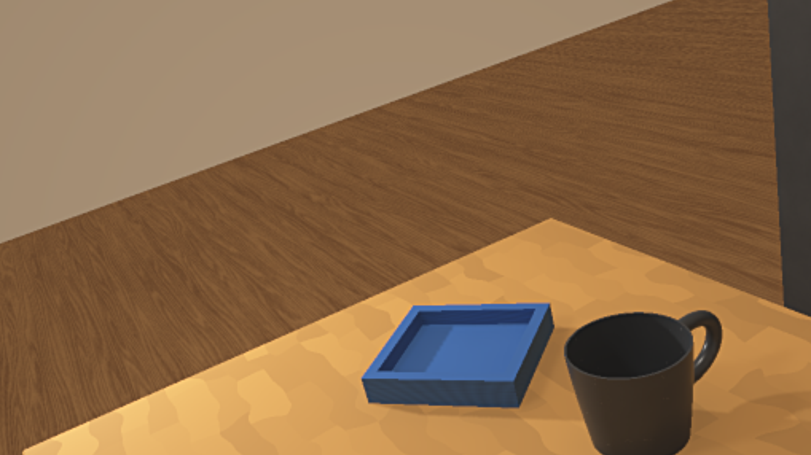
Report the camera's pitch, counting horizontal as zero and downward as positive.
21°
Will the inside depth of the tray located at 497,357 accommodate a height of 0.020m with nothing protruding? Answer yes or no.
no
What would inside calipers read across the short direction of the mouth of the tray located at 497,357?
0.086m
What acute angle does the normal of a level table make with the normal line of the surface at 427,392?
90°
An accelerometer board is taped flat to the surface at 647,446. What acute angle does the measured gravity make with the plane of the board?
8°
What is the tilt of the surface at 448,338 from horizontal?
0°
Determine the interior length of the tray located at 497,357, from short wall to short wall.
0.096m
